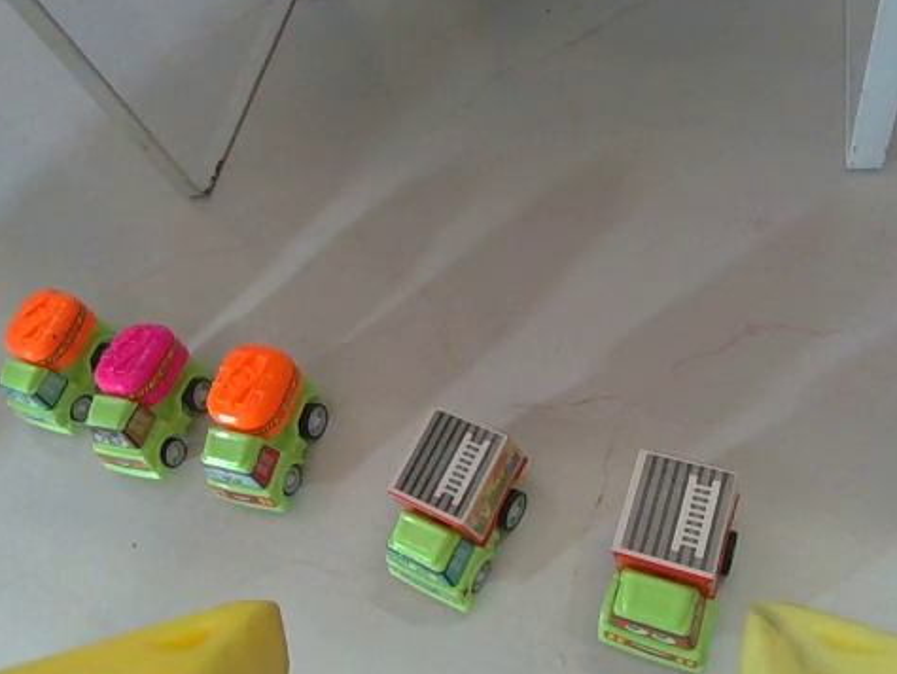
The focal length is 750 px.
1. Width of the grey-striped roof at (682, 500) please.
2.5 cm
2. From the camera's point of view, which is nearer: the grey-striped roof at (682, 500) or the magenta-topped car?
the grey-striped roof
